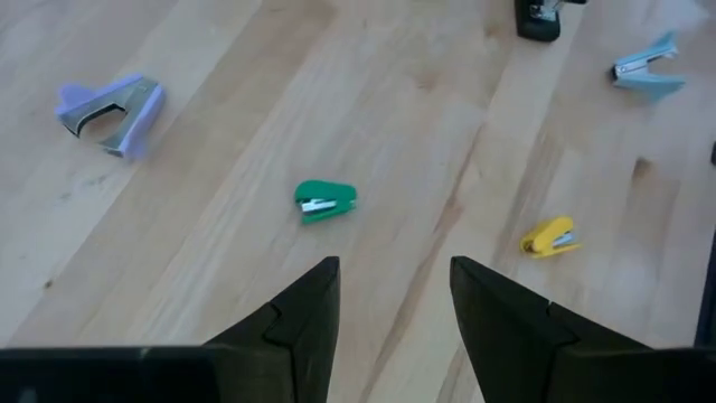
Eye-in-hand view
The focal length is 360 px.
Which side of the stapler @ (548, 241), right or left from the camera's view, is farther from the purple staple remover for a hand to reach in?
right

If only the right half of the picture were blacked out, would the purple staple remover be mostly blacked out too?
no

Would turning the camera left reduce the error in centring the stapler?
no

